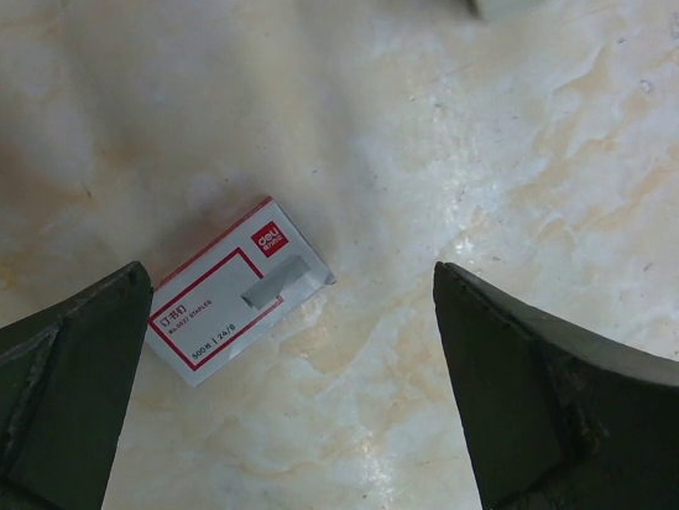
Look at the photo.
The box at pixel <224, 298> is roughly 1.5 in across.
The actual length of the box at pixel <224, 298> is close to 2.6 in.
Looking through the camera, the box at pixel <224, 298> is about 6.9 in away.
